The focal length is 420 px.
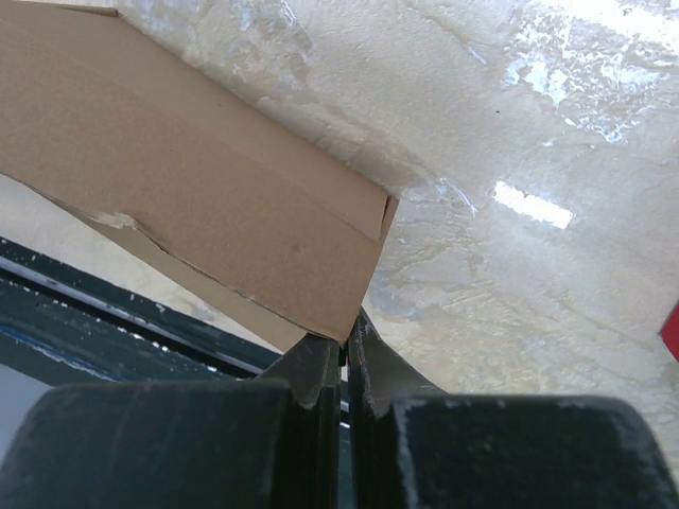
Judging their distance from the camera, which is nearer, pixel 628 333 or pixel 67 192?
pixel 67 192

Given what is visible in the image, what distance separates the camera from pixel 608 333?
238 mm

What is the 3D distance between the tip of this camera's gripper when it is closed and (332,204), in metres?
0.04

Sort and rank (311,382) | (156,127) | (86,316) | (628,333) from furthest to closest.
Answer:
(86,316)
(628,333)
(156,127)
(311,382)

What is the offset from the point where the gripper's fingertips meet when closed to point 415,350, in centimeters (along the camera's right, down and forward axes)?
(4.6, 4.2, 12.9)

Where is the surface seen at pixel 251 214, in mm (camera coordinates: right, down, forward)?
(-30, -14, 131)

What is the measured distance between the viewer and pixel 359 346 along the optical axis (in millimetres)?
102

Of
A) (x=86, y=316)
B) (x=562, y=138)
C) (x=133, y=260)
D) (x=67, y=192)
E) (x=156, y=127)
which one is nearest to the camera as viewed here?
(x=67, y=192)

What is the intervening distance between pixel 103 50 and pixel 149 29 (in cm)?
7.0

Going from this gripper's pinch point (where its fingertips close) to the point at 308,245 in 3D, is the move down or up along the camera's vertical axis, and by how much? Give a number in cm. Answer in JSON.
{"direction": "up", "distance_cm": 2.3}

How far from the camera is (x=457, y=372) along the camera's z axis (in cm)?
27.9

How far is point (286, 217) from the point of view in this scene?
135 mm

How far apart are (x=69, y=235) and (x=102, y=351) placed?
10.8cm

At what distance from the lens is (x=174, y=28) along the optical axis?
0.703ft

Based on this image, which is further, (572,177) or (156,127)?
(572,177)

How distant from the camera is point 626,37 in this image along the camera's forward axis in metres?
0.17

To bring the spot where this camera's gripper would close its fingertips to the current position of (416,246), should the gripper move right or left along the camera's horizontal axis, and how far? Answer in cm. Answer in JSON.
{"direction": "right", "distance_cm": 4.1}

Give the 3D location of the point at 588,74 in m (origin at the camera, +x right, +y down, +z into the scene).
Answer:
(0.106, -0.082, 0.181)

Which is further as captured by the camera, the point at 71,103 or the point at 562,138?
the point at 562,138

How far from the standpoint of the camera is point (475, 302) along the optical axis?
250 mm

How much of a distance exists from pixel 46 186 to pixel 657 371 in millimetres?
308

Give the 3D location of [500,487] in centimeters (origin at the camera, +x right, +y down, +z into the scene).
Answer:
(1.1, 1.6, 2.9)

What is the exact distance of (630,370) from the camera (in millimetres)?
247

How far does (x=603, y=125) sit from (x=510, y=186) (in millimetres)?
47

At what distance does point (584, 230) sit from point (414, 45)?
12.6 cm

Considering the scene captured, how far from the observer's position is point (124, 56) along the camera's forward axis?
0.17 meters

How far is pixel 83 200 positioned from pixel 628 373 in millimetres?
289
